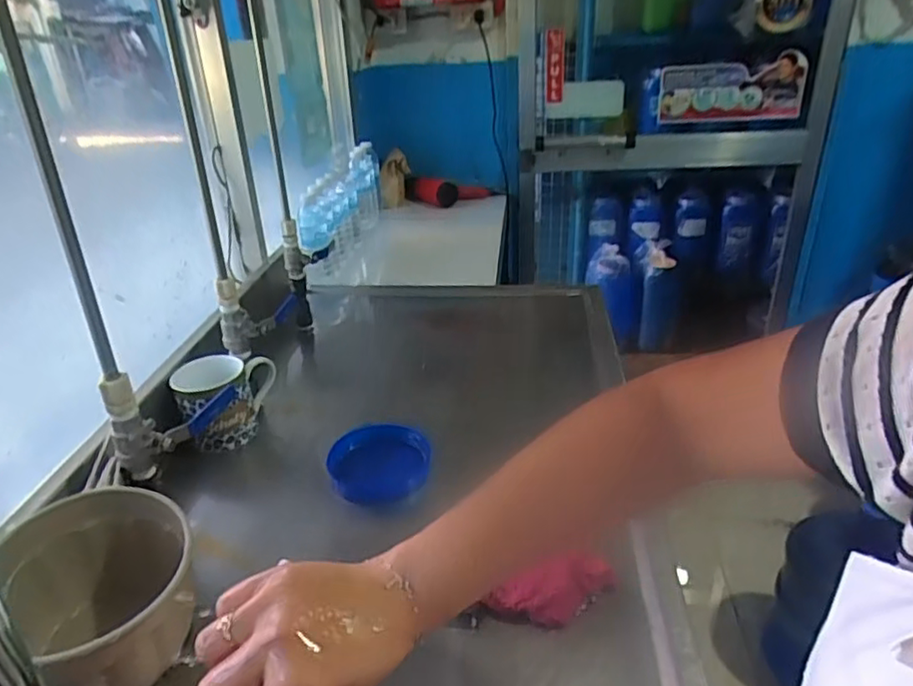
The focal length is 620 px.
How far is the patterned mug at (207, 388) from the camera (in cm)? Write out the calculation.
Opposite edges: (168, 379), (275, 378)
True span ≈ 13.9 cm
Span in pixels = sqrt((275 - 168)^2 + (379 - 378)^2) = 107 px
Distance from the camera = focal length * true span / span in pixels = 620 * 13.9 / 107 = 80.5 cm
